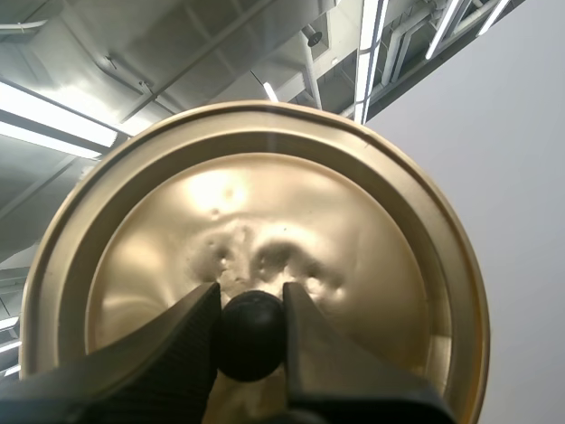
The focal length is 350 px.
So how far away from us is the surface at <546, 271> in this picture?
~41.2 cm
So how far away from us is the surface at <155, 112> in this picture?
~233.2 cm
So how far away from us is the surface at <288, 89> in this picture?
~305.6 cm
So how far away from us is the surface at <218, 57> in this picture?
~212.2 cm
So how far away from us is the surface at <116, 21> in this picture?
~170.1 cm
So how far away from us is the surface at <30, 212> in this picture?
~257.2 cm
